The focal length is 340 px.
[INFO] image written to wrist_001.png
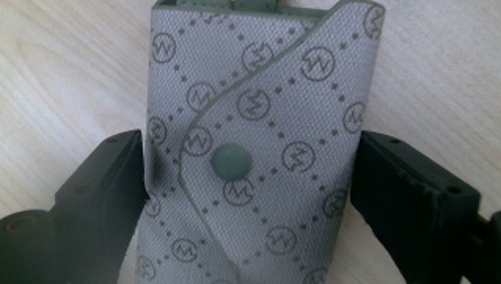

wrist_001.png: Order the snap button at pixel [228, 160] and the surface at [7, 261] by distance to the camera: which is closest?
surface at [7, 261]
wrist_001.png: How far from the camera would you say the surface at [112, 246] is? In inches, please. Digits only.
2.8
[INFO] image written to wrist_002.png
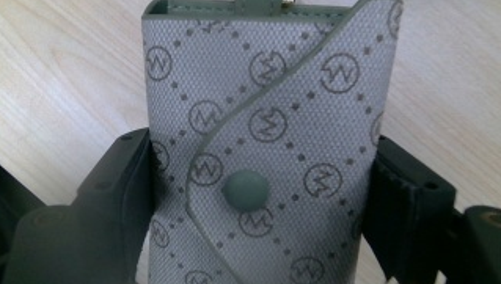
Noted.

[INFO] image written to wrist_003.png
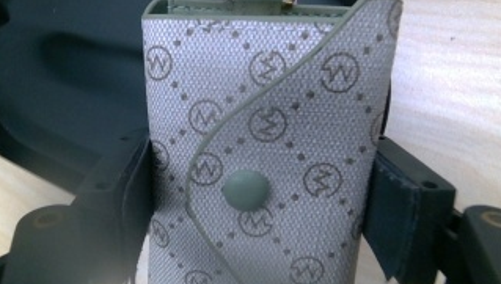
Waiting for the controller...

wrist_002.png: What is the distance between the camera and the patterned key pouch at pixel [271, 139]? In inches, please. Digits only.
2.9
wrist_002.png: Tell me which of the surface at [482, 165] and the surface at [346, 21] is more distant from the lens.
surface at [482, 165]
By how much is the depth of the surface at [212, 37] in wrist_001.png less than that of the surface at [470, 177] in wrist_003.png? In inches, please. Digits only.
2.7
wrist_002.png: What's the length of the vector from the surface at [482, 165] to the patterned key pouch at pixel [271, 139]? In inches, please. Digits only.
4.7
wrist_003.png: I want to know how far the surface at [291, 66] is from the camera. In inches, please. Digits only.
2.8
